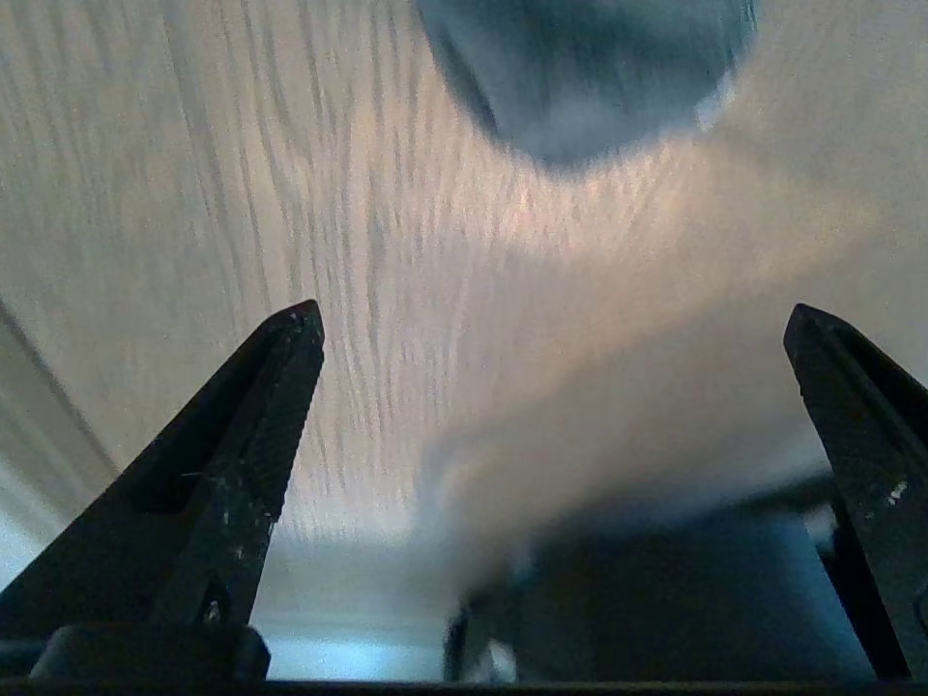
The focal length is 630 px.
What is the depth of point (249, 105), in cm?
22.7
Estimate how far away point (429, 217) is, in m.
0.276
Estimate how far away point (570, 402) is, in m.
0.408
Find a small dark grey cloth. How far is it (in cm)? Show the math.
Position in the image: (578, 75)
Edge pixels: (449, 83), (723, 83)
Size in pixels = 723 - 449 = 274 px
Real size ~ 9.3 cm
Distance = focal length * real size / size in pixels = 630 * 9.3 / 274 = 21.4 cm
